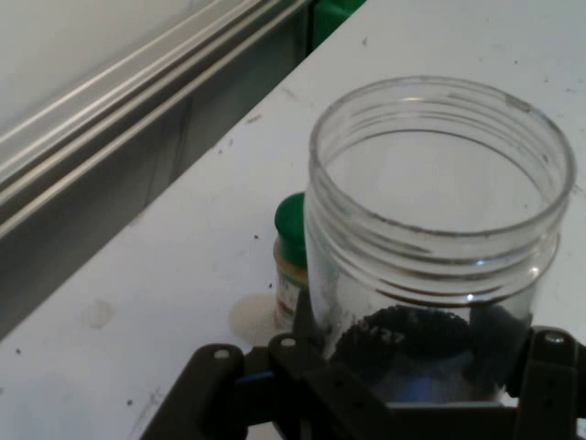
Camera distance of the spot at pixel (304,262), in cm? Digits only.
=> 29.1
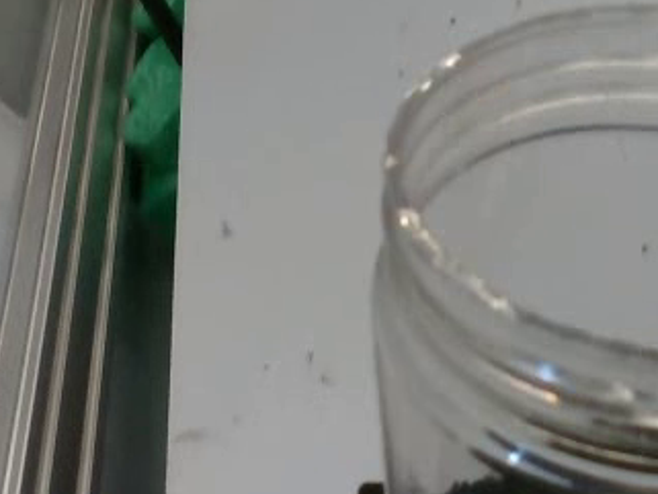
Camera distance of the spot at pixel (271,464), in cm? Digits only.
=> 52.9
